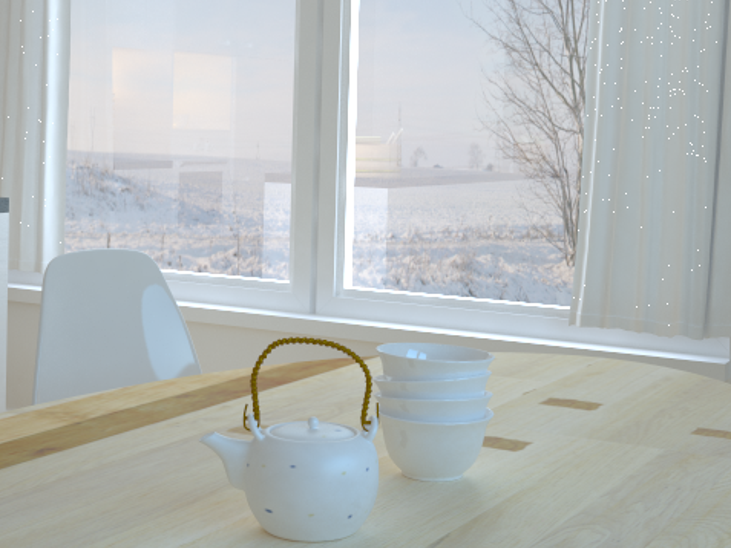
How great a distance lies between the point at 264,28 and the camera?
14.8ft

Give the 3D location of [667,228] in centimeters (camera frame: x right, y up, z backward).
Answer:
(82, 12, -371)

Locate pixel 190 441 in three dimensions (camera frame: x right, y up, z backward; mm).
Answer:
(-242, -231, -1890)

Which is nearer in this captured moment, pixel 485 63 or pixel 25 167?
pixel 485 63

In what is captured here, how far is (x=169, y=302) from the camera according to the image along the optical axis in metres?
2.86

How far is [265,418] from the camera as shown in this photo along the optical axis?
2049 mm

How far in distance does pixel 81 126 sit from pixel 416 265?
142cm

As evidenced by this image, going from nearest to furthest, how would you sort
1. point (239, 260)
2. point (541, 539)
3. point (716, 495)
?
point (541, 539), point (716, 495), point (239, 260)

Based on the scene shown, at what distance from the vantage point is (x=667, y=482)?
5.74 feet

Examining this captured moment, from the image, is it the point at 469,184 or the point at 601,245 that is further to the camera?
the point at 469,184

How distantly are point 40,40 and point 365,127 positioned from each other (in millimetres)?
1294

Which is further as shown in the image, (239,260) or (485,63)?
(239,260)

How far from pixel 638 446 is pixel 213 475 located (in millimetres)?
619

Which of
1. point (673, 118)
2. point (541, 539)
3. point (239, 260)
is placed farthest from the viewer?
point (239, 260)

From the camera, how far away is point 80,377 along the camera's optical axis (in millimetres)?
2715

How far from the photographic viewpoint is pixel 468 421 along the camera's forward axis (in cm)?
168

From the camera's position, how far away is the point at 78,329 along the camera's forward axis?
8.96 ft

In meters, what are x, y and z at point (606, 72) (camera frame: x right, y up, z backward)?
(0.67, 0.57, -3.79)

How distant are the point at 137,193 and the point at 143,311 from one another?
204 centimetres

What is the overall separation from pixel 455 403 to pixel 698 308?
84.6 inches

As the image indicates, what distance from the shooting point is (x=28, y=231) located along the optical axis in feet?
15.8

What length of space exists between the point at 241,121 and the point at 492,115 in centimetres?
92

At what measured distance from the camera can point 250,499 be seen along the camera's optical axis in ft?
4.82
